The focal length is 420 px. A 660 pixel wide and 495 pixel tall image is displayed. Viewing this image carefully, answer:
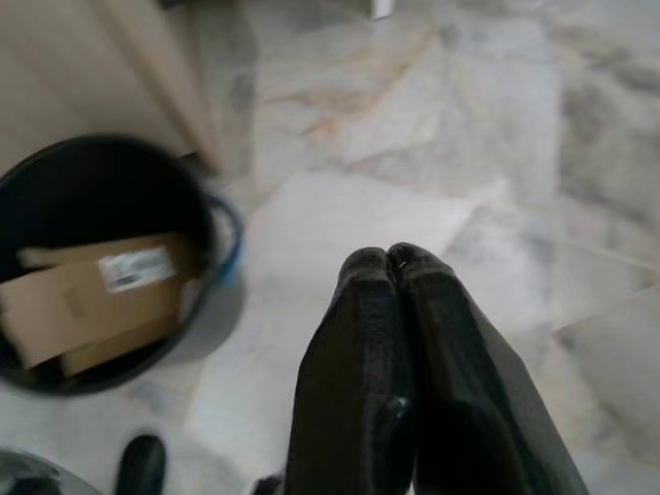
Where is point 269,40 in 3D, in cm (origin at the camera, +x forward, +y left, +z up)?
(85.1, 12.0, 40.9)

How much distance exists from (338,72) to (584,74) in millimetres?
488

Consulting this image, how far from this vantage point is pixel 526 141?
806 mm

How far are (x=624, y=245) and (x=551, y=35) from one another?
44.0cm

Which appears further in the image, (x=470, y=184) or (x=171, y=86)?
(x=470, y=184)

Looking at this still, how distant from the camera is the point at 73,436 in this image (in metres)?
0.697

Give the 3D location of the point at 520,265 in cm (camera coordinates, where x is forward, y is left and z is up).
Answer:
(74.7, -34.2, -4.2)

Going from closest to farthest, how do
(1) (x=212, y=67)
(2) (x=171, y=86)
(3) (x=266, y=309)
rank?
(2) (x=171, y=86) → (3) (x=266, y=309) → (1) (x=212, y=67)

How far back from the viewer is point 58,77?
50.1 centimetres

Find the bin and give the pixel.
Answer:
[93,207]

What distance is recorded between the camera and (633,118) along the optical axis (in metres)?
0.822

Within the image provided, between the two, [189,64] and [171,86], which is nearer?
[171,86]

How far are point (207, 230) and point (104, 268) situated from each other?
0.185 meters

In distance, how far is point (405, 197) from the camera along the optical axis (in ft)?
2.540

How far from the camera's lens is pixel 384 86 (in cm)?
82.8

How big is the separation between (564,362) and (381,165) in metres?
0.470

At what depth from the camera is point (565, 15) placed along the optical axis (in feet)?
2.783

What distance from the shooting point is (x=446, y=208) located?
0.767 meters
